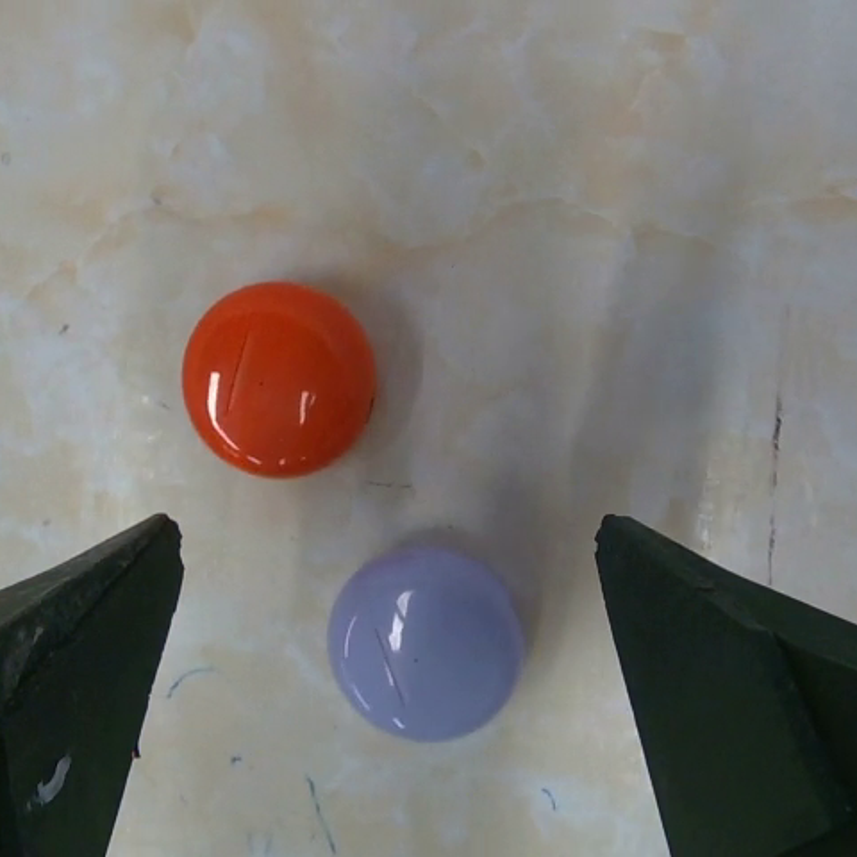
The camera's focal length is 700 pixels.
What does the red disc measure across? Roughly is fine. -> 0.05 m
